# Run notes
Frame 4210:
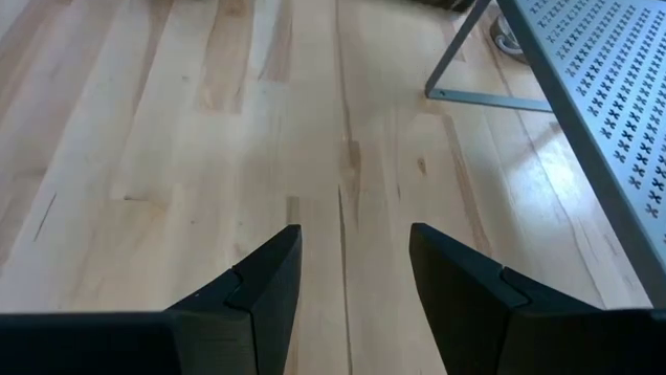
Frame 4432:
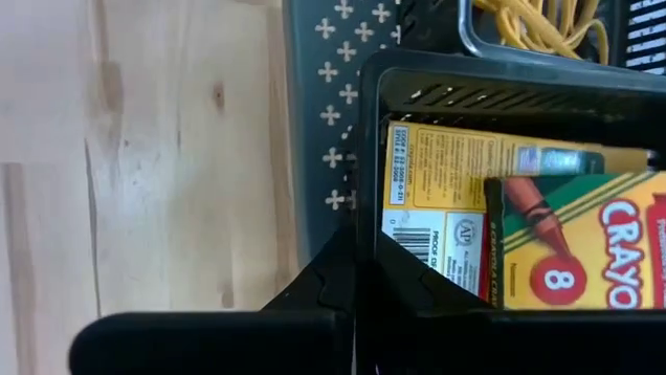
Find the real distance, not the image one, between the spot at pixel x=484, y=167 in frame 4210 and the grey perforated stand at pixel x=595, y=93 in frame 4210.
14 cm
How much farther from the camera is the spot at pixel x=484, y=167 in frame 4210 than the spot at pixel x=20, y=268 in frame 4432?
14 cm
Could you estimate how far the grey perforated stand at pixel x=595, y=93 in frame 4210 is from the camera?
21 cm
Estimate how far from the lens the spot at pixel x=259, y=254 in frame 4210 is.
8 cm
